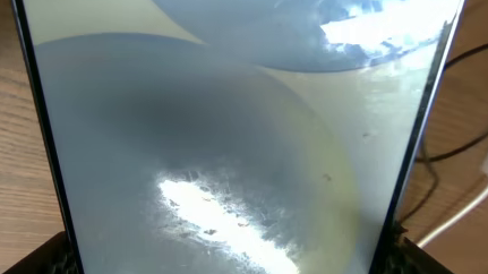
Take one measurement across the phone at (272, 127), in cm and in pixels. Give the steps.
Real span ~ 7.6 cm
Edges: (42, 127), (421, 127)
Span in the image = 421 - 42 = 379 px
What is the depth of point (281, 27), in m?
0.065
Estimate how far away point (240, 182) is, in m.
0.079
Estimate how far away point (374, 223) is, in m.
0.085
